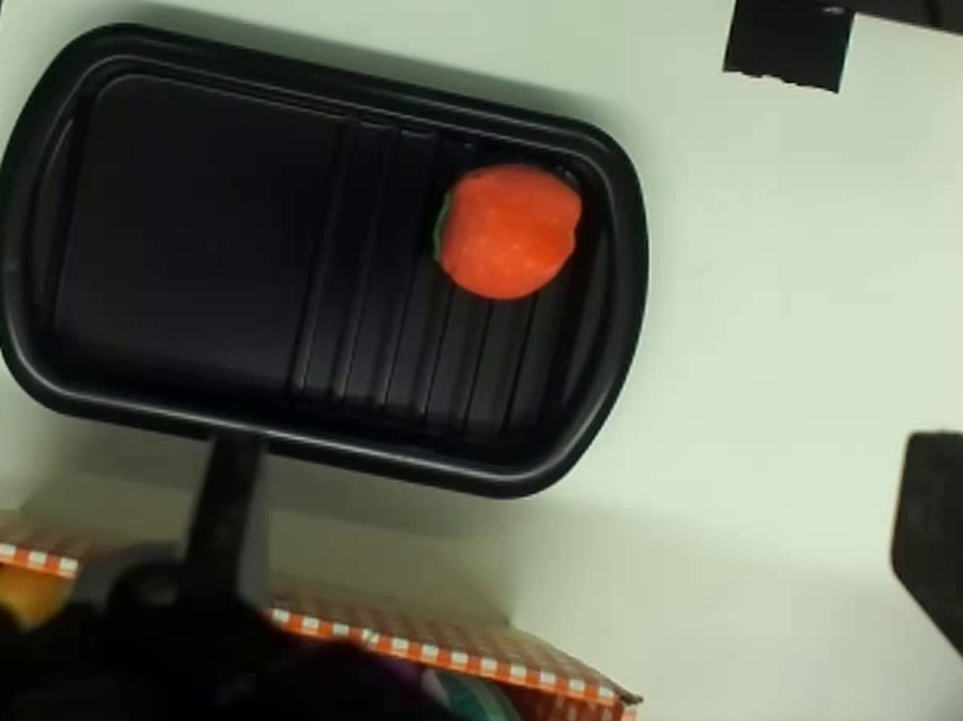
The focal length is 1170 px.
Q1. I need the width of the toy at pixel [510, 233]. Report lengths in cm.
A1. roughly 5.3 centimetres

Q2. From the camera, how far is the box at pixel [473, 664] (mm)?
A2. I'd say 398 millimetres.

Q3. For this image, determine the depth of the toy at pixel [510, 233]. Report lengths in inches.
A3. It's roughly 17.0 inches from the lens.

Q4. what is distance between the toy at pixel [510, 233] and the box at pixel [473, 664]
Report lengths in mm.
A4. approx 154 millimetres

